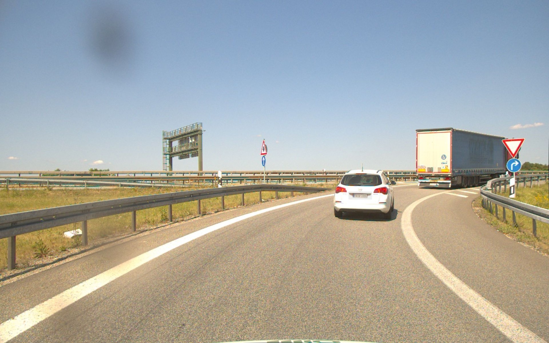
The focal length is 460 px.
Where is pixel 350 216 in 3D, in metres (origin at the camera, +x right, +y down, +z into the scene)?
(2.20, 1.41, 14.22)

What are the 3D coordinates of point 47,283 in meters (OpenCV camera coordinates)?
(-2.79, 1.32, 5.57)

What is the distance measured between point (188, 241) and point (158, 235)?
0.89 m

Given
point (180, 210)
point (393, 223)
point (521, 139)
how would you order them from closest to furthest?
1. point (393, 223)
2. point (180, 210)
3. point (521, 139)

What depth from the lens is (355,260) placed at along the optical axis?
25.2 ft

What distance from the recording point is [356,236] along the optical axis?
33.8ft

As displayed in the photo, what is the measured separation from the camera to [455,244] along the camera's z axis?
9.60 meters

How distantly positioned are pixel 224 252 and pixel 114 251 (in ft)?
5.95

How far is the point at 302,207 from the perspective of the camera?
17040mm

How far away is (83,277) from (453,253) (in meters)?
6.36

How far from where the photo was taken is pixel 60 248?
322 inches

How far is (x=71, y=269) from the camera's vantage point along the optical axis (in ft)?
21.0

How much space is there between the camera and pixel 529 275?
6.86 meters

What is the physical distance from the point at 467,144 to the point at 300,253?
2924 centimetres

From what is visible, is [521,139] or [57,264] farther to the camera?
[521,139]

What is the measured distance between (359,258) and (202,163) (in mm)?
71522

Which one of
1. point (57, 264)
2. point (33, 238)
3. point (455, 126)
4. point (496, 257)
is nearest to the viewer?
point (57, 264)

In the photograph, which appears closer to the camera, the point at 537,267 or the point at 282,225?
the point at 537,267

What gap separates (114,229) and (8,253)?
2879 mm

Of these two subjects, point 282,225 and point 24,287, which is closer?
point 24,287

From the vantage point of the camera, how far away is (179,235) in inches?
372

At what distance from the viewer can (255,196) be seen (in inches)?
857

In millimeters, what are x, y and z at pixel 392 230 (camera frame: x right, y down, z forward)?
(2814, 1455, 11418)
